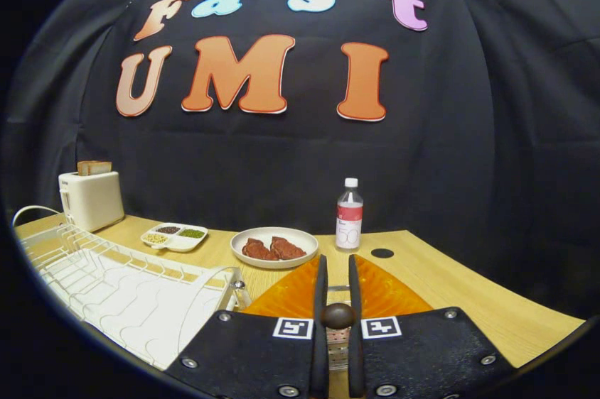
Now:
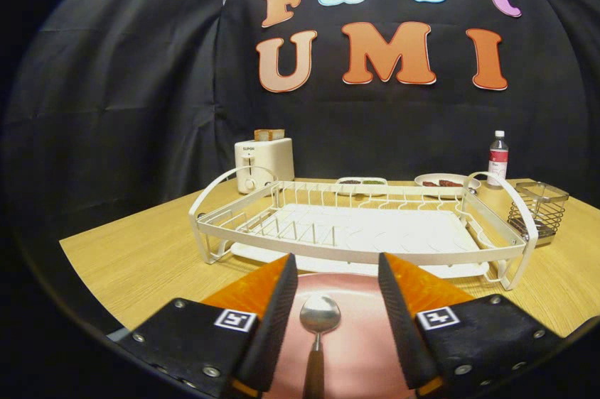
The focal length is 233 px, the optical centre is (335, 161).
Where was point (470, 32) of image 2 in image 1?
[346, 47]
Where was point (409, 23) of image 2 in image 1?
[271, 37]
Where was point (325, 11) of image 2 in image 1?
[192, 23]
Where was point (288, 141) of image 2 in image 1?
[112, 176]
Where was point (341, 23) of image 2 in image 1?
[199, 38]
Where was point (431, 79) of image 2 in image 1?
[281, 106]
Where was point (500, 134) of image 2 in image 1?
[351, 184]
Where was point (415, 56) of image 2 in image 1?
[266, 77]
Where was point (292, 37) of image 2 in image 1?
[150, 53]
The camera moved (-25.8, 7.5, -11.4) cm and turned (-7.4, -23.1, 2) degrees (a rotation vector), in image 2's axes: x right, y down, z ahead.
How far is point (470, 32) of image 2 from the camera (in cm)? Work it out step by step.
Match in image 1: (346, 47)
Lens distortion: too large to triangulate
Estimated depth: about 67.8 cm
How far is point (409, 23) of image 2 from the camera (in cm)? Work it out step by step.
Match in image 1: (271, 37)
Lens distortion: too large to triangulate
Estimated depth: about 73.6 cm
